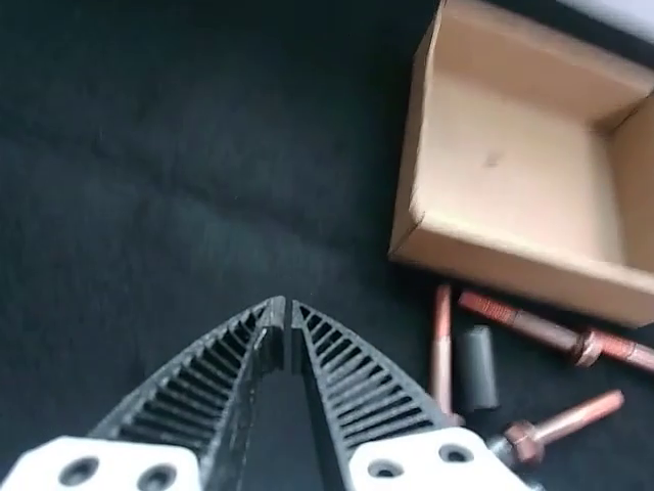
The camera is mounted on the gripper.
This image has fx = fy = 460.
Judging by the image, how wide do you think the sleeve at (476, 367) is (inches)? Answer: 0.7
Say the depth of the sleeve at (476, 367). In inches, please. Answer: 7.7
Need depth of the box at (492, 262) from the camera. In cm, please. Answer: 20.4
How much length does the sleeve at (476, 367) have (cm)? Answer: 3.3
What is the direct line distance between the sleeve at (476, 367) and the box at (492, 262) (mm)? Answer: 46
